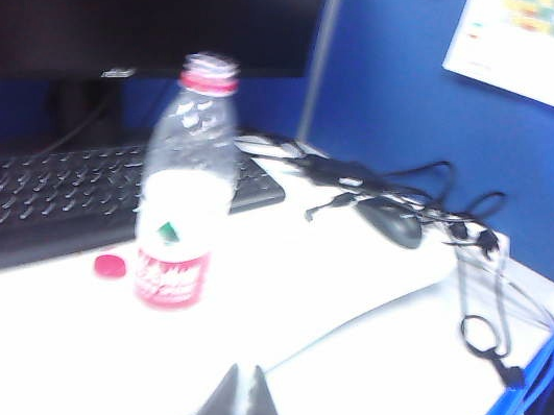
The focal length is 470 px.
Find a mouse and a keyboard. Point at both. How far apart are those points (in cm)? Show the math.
Mouse: pixel (392, 219), depth ≈ 59.7 cm
Keyboard: pixel (19, 209), depth ≈ 43.8 cm
Gap across the image ≈ 37.8 cm
Depth gap = 59.7 - 43.8 = 15.9 cm
Total distance = √(gap across the image² + depth gap²) = √(37.8² + 15.9²) = 41.0 cm
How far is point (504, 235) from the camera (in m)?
0.749
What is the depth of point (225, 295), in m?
0.440
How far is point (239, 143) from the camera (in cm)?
77.0
